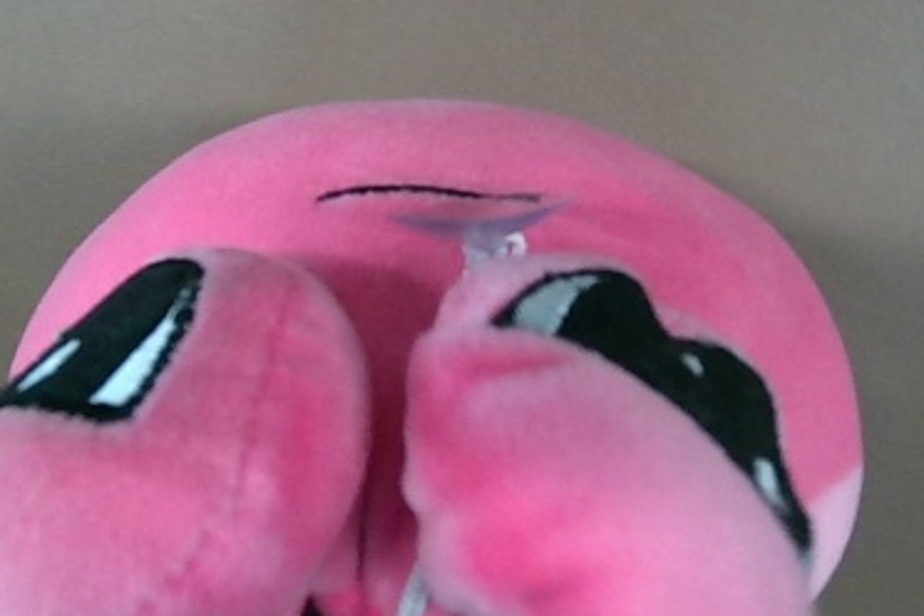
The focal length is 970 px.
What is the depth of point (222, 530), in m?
0.10
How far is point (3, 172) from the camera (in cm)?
26.8
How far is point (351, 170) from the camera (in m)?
0.20
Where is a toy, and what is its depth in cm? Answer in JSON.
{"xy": [453, 376], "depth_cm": 11.4}
